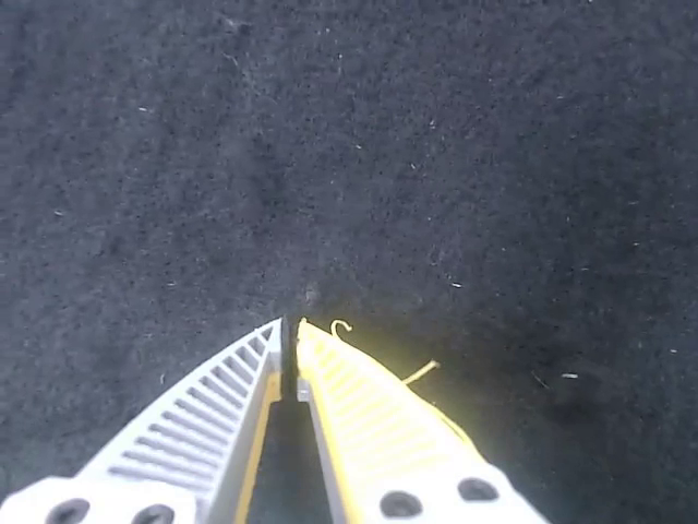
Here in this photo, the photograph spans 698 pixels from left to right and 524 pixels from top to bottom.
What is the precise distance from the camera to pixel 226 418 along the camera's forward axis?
0.284ft

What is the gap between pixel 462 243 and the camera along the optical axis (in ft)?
0.445

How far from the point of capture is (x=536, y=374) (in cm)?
13.6

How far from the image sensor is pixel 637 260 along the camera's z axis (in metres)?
0.140

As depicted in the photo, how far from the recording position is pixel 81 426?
0.128 metres

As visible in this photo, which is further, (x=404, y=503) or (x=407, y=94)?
(x=407, y=94)

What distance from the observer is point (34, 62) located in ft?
0.430

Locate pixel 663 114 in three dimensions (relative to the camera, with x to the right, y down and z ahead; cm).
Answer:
(9.3, -4.0, 14.2)

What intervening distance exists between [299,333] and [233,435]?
0.046 meters

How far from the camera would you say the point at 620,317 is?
0.138 metres

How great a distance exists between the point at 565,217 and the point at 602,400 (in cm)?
5.1

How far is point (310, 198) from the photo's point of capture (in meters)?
0.134

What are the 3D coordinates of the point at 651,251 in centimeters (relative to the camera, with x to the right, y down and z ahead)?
(8.9, -0.1, 14.0)

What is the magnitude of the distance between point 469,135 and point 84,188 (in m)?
0.104

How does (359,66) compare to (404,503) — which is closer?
(404,503)

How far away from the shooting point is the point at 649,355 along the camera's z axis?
0.139m

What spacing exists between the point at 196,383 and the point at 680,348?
0.429 feet

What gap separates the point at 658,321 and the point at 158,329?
137mm

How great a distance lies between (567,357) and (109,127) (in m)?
0.138

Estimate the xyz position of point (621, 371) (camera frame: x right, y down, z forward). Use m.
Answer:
(0.079, 0.033, 0.138)
